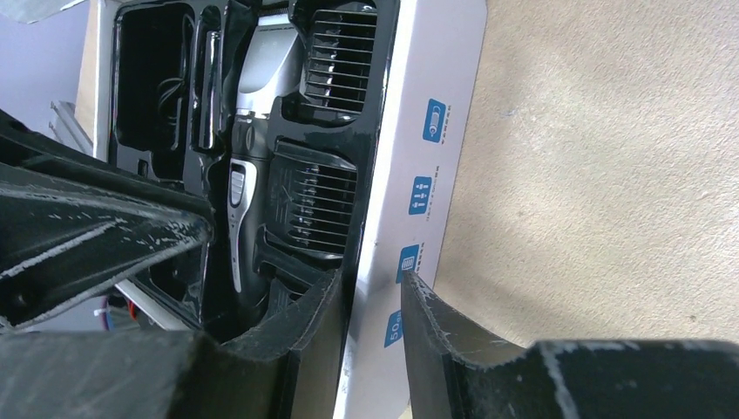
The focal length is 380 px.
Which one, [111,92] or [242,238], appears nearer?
[242,238]

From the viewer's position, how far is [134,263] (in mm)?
164

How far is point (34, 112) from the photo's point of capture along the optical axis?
501 millimetres

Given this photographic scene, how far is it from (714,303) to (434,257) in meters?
0.10

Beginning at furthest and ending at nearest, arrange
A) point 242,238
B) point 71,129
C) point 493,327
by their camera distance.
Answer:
1. point 71,129
2. point 242,238
3. point 493,327

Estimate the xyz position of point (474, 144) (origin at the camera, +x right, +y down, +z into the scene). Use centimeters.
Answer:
(4.5, -3.2, 17.4)

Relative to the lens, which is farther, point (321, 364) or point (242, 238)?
point (242, 238)

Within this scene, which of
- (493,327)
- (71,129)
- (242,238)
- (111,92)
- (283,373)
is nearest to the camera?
(283,373)

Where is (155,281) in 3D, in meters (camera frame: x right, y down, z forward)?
(-0.138, 0.041, 0.234)

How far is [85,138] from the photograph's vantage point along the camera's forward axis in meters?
0.47

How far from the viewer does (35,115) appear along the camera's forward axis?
0.50 meters

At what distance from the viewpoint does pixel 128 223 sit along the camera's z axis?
0.16m

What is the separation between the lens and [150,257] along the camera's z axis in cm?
16.5

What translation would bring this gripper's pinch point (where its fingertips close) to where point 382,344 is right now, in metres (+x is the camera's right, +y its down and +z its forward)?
(0.004, 0.026, 0.004)

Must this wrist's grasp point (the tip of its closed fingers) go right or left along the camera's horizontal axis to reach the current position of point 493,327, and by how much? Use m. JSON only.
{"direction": "right", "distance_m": 0.056}

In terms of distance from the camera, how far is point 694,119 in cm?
12.8

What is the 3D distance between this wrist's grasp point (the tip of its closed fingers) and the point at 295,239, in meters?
0.04

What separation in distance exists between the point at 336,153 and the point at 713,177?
5.20 inches

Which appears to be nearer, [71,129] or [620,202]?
[620,202]

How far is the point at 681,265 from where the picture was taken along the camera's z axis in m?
0.13

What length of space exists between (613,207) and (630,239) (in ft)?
0.04

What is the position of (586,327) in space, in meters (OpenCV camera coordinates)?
(0.084, 0.045, 0.150)

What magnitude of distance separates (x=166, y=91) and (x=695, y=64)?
0.26 m

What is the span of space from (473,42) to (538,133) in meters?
0.05

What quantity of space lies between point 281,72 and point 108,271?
0.12 m

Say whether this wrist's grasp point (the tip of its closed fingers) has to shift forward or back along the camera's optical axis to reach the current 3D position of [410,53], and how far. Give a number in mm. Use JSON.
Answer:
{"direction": "back", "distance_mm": 26}

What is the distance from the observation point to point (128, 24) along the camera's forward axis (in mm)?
222
